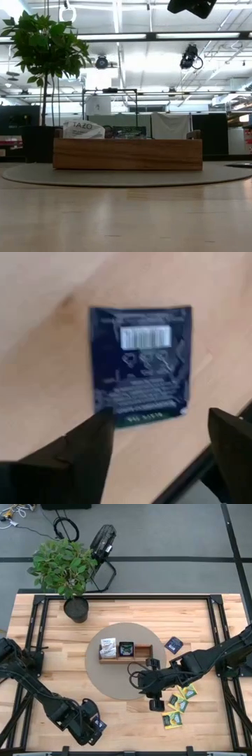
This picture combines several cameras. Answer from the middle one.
Operator: To aim straight at the dark blue tea packet at x=140, y=363, how far up or down in the end effector's frame should the gripper travel?
Robot: 1.7 cm up
Operator: Camera-to-dark blue tea packet at x=140, y=363 range?
[a] 13.9 cm
[b] 23.4 cm
[c] 39.3 cm
Robot: [a]
Operator: Need the left-right offset of the dark blue tea packet at x=140, y=363 wrt the fingertips.
Robot: 1.1 cm to the left
